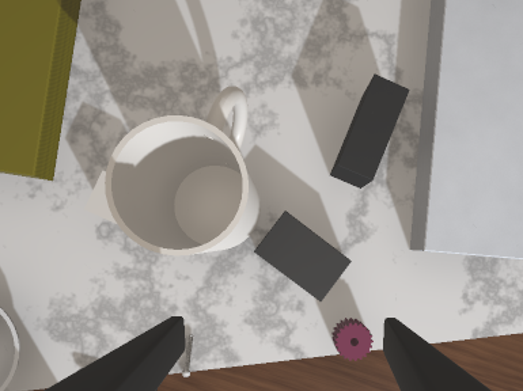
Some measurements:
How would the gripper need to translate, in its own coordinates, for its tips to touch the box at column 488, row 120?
right by 14.8 centimetres, then up by 11.5 centimetres, then forward by 12.8 centimetres
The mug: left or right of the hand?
left
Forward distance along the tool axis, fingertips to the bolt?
10.8 centimetres
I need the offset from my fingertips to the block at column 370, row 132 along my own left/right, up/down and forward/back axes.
right by 5.5 centimetres, then up by 10.3 centimetres, then forward by 10.9 centimetres
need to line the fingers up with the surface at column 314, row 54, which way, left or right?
right
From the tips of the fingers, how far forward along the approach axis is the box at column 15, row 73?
11.6 centimetres
